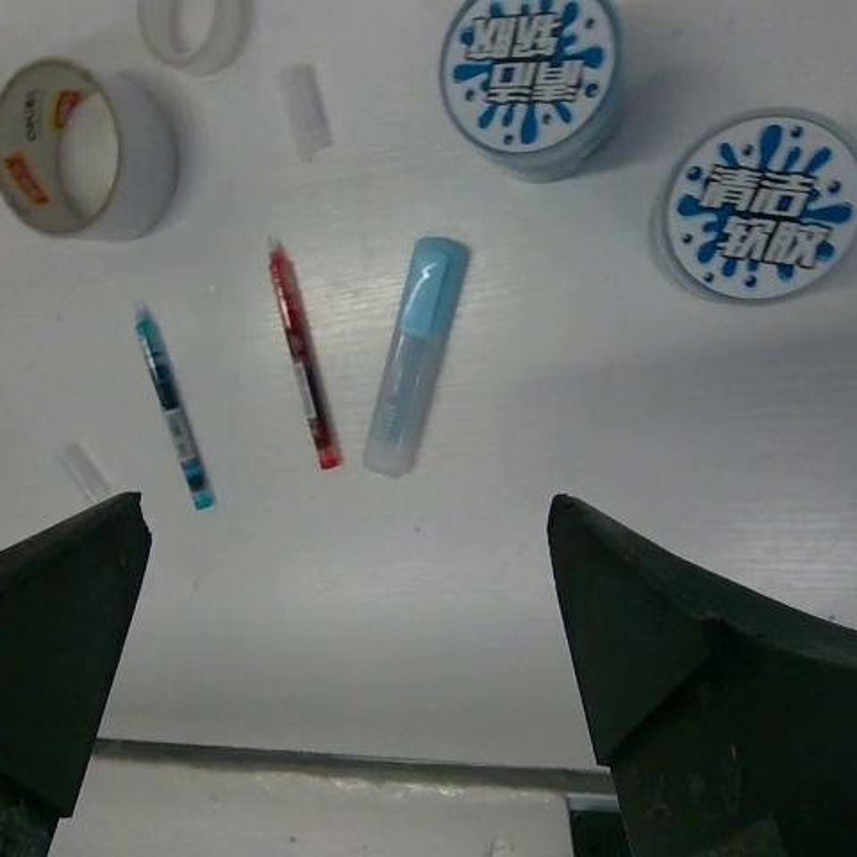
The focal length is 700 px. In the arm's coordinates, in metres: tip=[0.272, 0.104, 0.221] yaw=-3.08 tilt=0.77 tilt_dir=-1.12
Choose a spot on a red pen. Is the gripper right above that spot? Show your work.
Red pen: pixel (288, 293)
Going straight down, the gripper lands at: (511, 395)
Gap right in the picture: about -0.114 m
Gap up in the picture: about 0.048 m
Picture right, in the arm's axes = (cos(yaw), sin(yaw)) = (cos(-3.08), sin(-3.08)) = (-0.998, -0.062)
Picture up, in the arm's axes = (-sin(yaw), cos(yaw)) = (0.062, -0.998)
Move = gap right * picture right + gap up * picture up = -0.114 * (-0.998, -0.062) + 0.048 * (0.062, -0.998) = (0.117, -0.041) m
Goal = tip + move = (0.272, 0.104) + (0.117, -0.041) = (0.389, 0.063) m
Distance to move = sqrt(0.117^2 + (-0.041)^2) = 0.124 m
Lined up (within 0.02 m)? 0.124 >= 0.02, so no
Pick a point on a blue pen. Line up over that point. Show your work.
Blue pen: pixel (149, 331)
Going straight down, the gripper lands at: (511, 395)
Gap right in the picture: about -0.203 m
Gap up in the picture: about 0.028 m
Picture right, in the arm's axes = (cos(yaw), sin(yaw)) = (cos(-3.08), sin(-3.08)) = (-0.998, -0.062)
Picture up, in the arm's axes = (-sin(yaw), cos(yaw)) = (0.062, -0.998)
Move = gap right * picture right + gap up * picture up = -0.203 * (-0.998, -0.062) + 0.028 * (0.062, -0.998) = (0.204, -0.015) m
Goal = tip + move = (0.272, 0.104) + (0.204, -0.015) = (0.476, 0.089) m
Distance to move = sqrt(0.204^2 + (-0.015)^2) = 0.205 m
Lined up already (within 0.02 m)? 0.205 >= 0.02, so no
